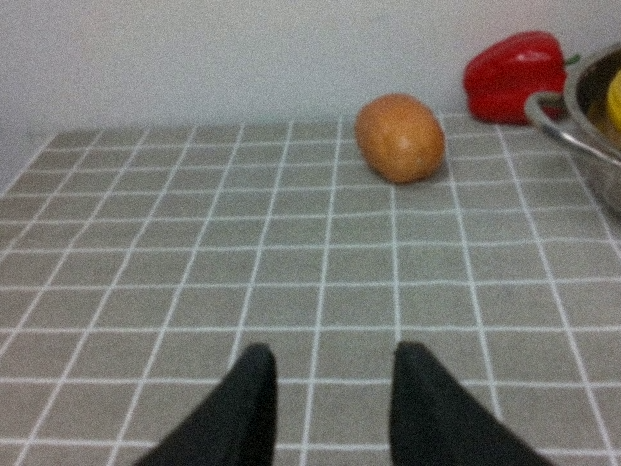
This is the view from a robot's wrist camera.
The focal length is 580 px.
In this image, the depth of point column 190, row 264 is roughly 39 cm.
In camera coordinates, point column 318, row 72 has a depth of 55 cm.
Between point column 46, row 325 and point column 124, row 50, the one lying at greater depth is point column 124, row 50.
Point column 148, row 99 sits 57 cm from the camera.
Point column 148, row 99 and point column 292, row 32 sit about 16 cm from each other.
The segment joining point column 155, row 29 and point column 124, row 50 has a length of 4 cm.
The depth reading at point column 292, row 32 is 52 cm.
